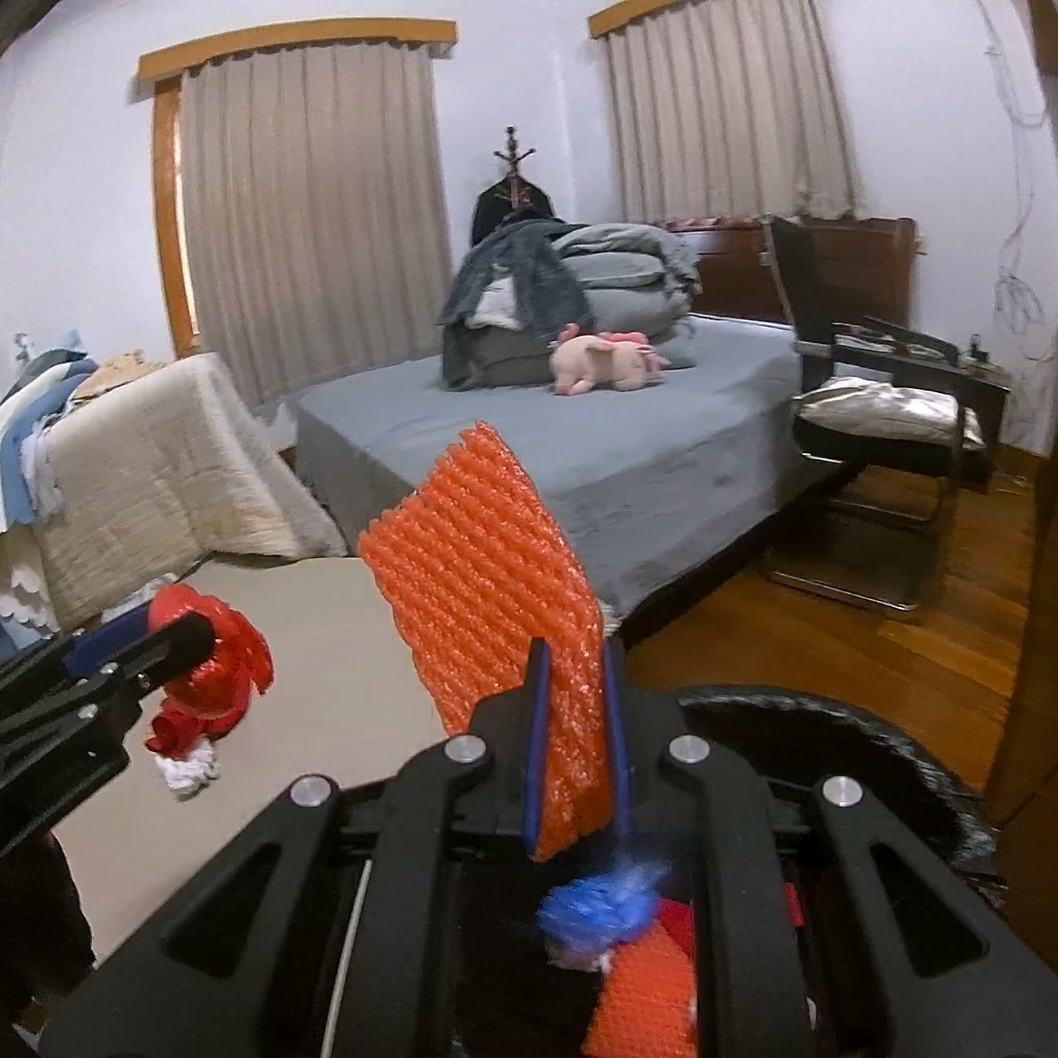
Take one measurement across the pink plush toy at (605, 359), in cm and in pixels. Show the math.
Physical size ≈ 31.1 cm
Edge pixels: (549, 359), (666, 359)
Size in pixels = 666 - 549 = 117 px
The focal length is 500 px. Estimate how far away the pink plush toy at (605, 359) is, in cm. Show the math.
Distance = focal length * physical size / size in pixels = 500 * 31.1 / 117 = 132.9 cm
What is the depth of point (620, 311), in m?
1.353
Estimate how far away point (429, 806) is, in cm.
6.4
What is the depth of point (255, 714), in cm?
35.8
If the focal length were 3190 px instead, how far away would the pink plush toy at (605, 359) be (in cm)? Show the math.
Distance = focal length * physical size / size in pixels = 3190 * 31.1 / 117 = 847.9 cm
